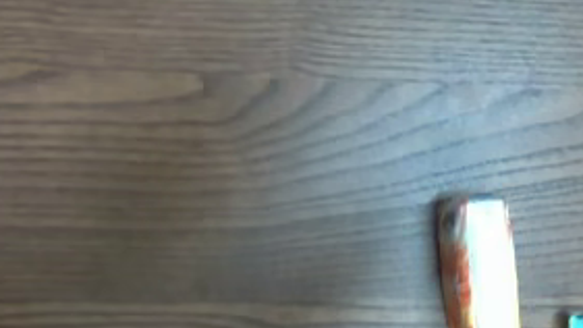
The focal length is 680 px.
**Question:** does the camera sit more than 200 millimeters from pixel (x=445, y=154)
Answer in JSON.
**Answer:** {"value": true}

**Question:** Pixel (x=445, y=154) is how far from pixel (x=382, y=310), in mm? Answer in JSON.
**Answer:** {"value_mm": 93}

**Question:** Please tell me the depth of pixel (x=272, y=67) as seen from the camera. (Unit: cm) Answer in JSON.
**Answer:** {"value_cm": 37.6}

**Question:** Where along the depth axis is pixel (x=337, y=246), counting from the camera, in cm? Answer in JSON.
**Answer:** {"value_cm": 37.0}

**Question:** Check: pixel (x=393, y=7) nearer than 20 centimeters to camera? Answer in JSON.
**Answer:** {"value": false}

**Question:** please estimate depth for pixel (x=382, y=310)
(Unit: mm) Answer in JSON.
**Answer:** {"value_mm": 368}

